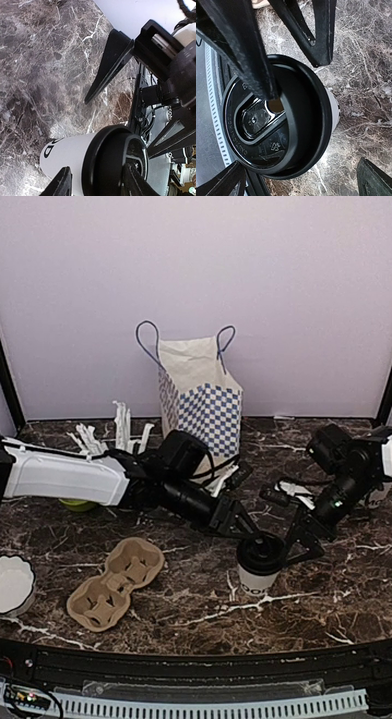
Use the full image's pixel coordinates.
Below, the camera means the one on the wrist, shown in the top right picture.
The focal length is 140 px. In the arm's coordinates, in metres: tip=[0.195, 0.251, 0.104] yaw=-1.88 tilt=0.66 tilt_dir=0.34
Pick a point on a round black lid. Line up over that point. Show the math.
Round black lid: at (276, 122)
Going straight down, the gripper lands at: (301, 169)
Offset right in the image ≈ -0.003 m
Offset up in the image ≈ 0.038 m
Image right, in the arm's axes = (cos(yaw), sin(yaw)) = (cos(-1.88), sin(-1.88)) = (-0.304, -0.953)
Image up, in the arm's axes = (-sin(yaw), cos(yaw)) = (0.953, -0.304)
Move = offset right × image right + offset up × image up = -0.003 × (-0.304, -0.953) + 0.038 × (0.953, -0.304) = (0.037, -0.009) m
New position = tip + move = (0.195, 0.251) + (0.037, -0.009) = (0.232, 0.242) m
Length of the move = √(0.037² + (-0.009)²) = 0.038 m
Lined up before the move (within 0.02 m)? 0.038 ≥ 0.02, so no
